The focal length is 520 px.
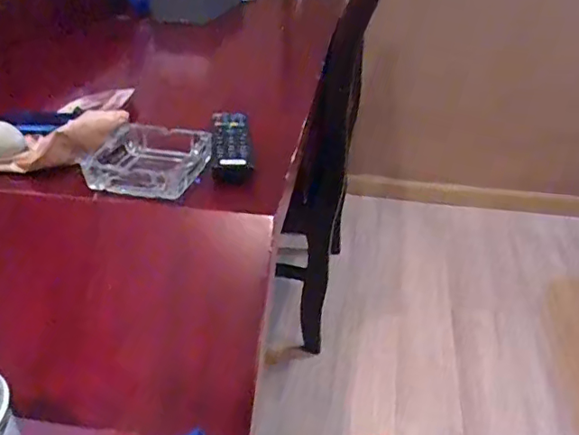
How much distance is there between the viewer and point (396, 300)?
1.358 m

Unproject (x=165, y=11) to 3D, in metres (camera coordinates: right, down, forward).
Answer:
(-0.247, -0.410, 1.042)

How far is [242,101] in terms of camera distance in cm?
128.1

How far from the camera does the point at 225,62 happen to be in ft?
3.756

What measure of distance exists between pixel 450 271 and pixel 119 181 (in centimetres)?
116.7

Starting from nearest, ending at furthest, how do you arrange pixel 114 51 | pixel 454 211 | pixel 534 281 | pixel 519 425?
pixel 114 51 < pixel 519 425 < pixel 534 281 < pixel 454 211

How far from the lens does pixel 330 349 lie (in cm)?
135.1

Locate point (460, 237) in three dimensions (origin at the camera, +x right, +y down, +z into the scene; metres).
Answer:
(0.536, 0.064, 1.645)

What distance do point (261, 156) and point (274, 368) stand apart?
545 mm

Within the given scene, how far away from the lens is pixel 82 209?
520mm

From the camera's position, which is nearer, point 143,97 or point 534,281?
point 143,97

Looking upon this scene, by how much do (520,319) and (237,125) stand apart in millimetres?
1192

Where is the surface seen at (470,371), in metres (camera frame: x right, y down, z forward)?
(0.478, 0.407, 1.387)

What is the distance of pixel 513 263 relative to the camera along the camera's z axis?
1.637 meters

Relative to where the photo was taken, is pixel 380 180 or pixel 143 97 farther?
pixel 380 180

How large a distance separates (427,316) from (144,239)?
103.0 centimetres

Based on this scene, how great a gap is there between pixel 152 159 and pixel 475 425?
1.090m

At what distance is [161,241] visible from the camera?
523 millimetres

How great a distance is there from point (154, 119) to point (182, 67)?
0.163m

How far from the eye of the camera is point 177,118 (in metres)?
1.257

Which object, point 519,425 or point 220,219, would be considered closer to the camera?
point 220,219

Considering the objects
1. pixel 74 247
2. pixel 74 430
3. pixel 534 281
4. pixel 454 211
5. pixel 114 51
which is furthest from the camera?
pixel 454 211

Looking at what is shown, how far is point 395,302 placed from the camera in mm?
1357
